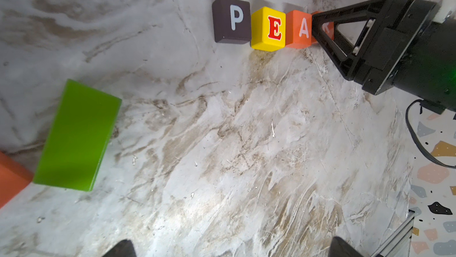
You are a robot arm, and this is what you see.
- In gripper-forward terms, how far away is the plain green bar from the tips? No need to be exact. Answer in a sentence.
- In the pointing direction, the distance still to close between the jaws and the plain green bar is 4 cm.
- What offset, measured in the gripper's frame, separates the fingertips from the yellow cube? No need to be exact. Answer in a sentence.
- Reaching the yellow cube means the fingers travel 3 cm to the right, 10 cm up and 13 cm forward.
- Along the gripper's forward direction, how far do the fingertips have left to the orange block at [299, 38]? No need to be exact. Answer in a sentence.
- The approach-axis offset between the TCP and the orange block at [299, 38] is 16 cm.
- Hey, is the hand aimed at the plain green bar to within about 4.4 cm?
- nope
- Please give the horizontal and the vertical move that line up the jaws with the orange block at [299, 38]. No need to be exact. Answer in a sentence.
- The sideways and vertical offset from the gripper's axis to the orange block at [299, 38] is 7 cm to the right and 8 cm up.
